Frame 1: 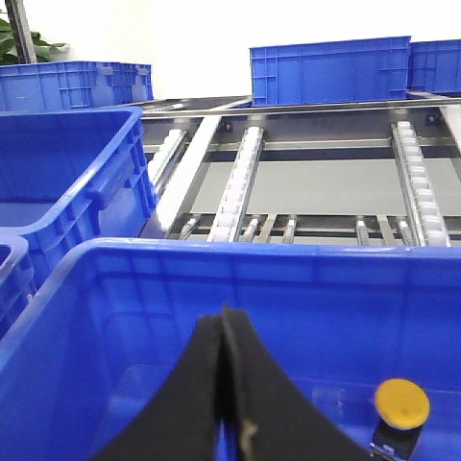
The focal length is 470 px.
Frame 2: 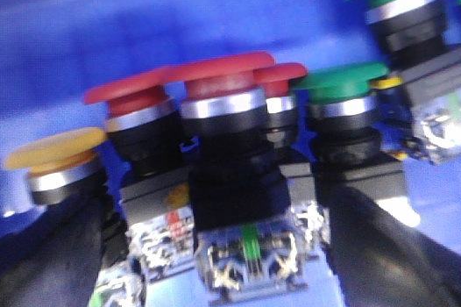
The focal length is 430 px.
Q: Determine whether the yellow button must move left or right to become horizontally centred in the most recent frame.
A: Right
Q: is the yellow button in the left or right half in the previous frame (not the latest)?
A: Right
